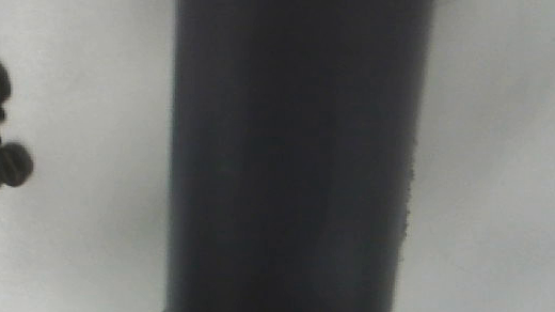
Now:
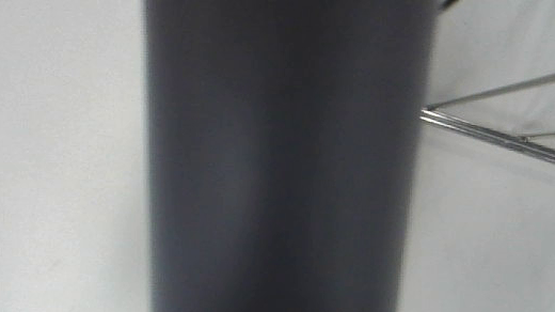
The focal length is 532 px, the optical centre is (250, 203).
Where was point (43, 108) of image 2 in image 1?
out of view
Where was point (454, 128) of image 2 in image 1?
out of view
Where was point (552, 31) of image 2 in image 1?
out of view
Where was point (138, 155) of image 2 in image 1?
out of view
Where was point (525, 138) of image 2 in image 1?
out of view
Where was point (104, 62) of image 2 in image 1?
out of view
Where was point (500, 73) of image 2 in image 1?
out of view
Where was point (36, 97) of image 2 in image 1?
out of view
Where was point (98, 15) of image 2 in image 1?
out of view
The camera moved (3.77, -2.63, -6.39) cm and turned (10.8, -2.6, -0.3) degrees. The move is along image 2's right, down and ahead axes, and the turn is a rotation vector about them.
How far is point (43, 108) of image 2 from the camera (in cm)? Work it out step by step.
Match in image 1: out of view, so can't triangulate
Estimated depth ≈ 19.2 cm
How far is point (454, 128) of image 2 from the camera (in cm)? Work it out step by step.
Match in image 1: out of view, so can't triangulate
Estimated depth ≈ 20.4 cm
